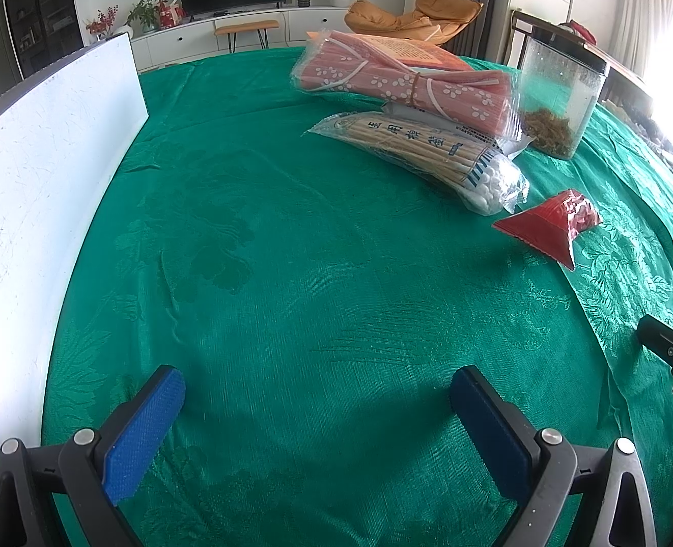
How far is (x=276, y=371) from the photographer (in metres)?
0.110

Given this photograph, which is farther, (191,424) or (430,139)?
(430,139)

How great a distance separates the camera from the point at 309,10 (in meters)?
1.844

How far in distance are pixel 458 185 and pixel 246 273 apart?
11.8 centimetres

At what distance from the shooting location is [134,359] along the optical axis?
10.7 centimetres

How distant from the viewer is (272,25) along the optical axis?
1.742 meters

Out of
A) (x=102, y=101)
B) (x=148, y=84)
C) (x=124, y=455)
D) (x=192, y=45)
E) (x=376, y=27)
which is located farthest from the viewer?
(x=192, y=45)

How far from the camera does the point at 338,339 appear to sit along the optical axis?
120mm

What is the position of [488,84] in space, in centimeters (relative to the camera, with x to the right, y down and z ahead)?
(11.6, -14.1, 18.3)

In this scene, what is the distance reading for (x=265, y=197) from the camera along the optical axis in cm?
16.7

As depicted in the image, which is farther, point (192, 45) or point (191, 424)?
point (192, 45)

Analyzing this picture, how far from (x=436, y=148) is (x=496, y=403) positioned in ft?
0.448

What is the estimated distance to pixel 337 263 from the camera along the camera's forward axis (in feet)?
0.467

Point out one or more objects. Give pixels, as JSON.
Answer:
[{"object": "white board", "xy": [6, 194]}]

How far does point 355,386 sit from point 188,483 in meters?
0.071

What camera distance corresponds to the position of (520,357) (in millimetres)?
118

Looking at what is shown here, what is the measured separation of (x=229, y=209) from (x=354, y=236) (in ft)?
0.227

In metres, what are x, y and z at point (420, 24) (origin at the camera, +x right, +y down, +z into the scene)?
(0.488, -1.364, 1.276)
